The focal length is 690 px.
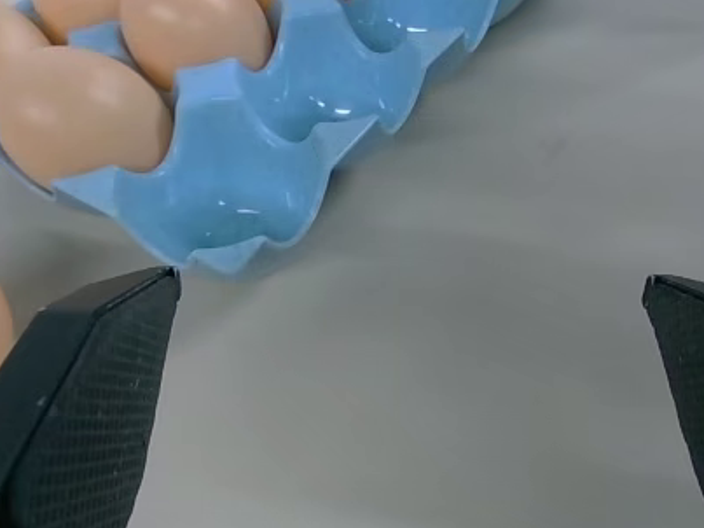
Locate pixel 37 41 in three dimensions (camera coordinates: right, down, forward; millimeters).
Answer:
(-92, -65, 200)

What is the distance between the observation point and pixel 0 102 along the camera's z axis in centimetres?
17.0

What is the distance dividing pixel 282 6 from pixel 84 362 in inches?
6.22

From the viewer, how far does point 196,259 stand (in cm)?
17.4

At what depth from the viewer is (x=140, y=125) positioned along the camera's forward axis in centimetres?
17.9

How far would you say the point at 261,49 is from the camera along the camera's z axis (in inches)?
7.86

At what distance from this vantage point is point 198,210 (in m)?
0.175

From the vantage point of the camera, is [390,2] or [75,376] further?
[390,2]

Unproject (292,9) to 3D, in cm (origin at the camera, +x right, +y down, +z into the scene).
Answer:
(-1.7, -7.4, 19.9)

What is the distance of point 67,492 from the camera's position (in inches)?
2.61

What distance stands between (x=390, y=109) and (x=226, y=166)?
2.14 inches

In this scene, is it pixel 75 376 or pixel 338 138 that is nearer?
pixel 75 376

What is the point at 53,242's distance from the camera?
0.210 m

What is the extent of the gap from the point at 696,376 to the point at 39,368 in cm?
7.8

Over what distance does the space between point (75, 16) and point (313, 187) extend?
91 mm

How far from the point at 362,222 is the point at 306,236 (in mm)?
17

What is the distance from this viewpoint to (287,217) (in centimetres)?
18.1

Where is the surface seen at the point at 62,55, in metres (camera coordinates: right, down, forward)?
(-0.074, -0.053, 0.175)

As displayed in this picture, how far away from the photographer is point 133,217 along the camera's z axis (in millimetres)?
169
